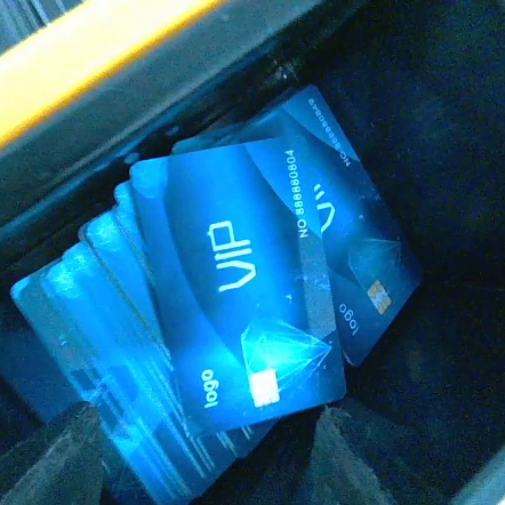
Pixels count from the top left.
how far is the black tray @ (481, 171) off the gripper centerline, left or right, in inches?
Right by 3.0 inches
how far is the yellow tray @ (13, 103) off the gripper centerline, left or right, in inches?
Left by 1.3 inches
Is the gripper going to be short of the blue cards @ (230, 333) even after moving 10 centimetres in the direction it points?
No
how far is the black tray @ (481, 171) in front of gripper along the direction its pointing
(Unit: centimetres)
5.7 centimetres
